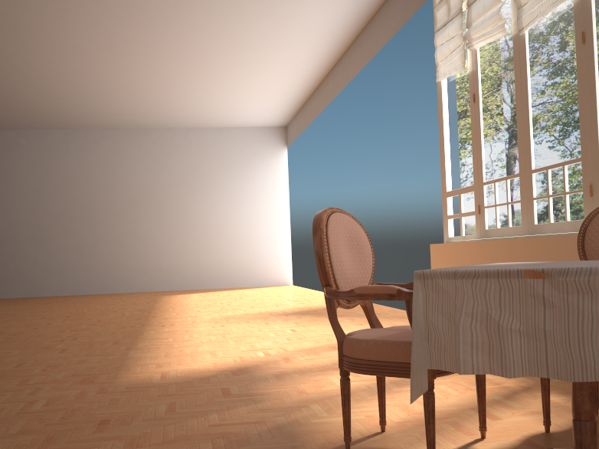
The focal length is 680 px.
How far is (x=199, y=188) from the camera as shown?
1673 centimetres

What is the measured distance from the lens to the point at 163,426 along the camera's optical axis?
9.84 feet

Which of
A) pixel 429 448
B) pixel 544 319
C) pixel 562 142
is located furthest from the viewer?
pixel 562 142

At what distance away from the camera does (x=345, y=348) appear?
99.2 inches

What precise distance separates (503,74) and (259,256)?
1175 centimetres

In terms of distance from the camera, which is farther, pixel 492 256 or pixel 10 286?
pixel 10 286

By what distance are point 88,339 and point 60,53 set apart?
5.59 metres

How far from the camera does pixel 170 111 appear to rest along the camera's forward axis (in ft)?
48.7

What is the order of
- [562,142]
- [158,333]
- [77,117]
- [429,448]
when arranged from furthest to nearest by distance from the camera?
[77,117] → [158,333] → [562,142] → [429,448]

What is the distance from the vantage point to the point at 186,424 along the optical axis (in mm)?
3016

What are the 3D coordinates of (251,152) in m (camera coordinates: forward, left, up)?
(16.99, 1.20, 1.79)

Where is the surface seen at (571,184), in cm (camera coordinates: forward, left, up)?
(472, -185, 27)

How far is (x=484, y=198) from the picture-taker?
6.02 metres

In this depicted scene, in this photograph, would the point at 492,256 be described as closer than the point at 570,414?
No

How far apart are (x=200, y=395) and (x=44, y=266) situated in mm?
13528

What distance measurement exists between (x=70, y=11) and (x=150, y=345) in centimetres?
504

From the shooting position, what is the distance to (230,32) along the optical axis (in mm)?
9865

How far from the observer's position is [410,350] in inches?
90.7

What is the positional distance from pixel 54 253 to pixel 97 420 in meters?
13.8

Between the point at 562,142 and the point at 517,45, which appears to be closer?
the point at 562,142

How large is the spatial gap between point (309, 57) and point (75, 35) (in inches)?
147

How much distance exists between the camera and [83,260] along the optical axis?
16149 millimetres

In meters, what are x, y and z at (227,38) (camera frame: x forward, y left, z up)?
(10.13, 1.08, 2.76)
